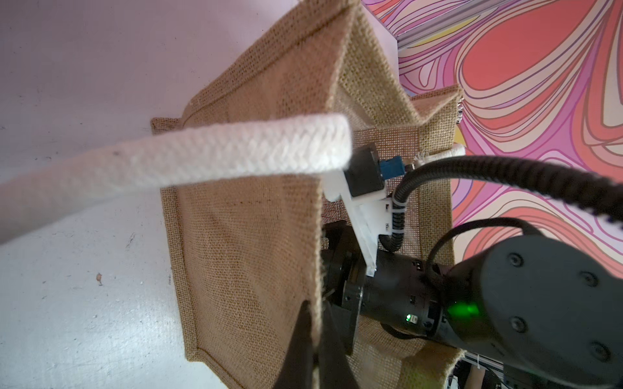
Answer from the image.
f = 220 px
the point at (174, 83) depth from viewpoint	24.1 cm
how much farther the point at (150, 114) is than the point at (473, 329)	9.8 cm
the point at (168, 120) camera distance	23.3 cm
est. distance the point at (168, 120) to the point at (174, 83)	4.1 cm
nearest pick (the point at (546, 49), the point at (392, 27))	the point at (546, 49)
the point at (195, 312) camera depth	23.7 cm
